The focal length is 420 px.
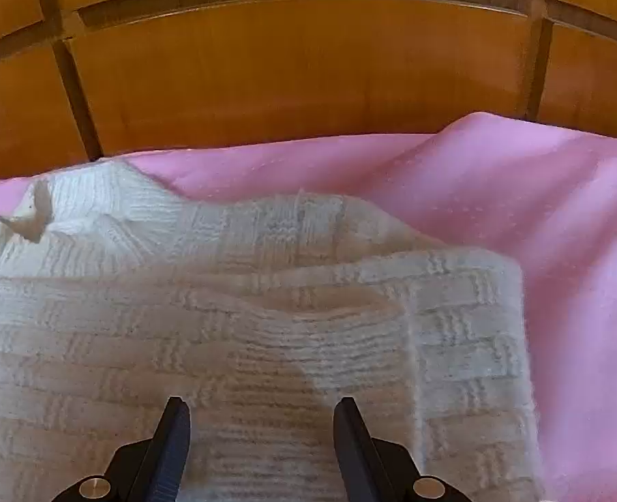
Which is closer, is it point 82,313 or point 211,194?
point 82,313

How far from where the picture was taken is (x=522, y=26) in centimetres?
26.7

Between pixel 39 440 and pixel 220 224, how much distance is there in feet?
0.469

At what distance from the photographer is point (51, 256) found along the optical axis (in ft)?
0.716

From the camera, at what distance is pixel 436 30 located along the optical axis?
10.89 inches

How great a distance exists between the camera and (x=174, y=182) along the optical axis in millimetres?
283

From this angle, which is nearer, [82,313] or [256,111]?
[82,313]

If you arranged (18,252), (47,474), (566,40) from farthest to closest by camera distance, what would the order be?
(566,40) → (18,252) → (47,474)

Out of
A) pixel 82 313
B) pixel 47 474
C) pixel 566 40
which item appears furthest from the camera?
pixel 566 40

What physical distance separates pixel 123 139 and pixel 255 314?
0.239 m

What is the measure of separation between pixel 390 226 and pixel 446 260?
0.125 ft

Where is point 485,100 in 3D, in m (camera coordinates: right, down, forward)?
(0.149, -0.128, 0.314)

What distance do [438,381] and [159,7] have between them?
11.68 inches

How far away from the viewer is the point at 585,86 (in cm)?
29.5

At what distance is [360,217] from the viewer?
21.2cm

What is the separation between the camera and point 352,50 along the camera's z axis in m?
0.290

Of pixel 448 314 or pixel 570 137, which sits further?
pixel 570 137

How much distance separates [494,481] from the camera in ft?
0.401

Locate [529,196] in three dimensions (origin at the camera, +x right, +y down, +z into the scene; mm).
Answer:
(140, -38, 239)

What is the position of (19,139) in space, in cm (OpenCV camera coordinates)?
(-26.2, -11.4, 31.3)

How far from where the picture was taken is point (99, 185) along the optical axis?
0.816ft

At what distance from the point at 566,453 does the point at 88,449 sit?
0.198m

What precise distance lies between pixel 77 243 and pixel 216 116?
0.157m
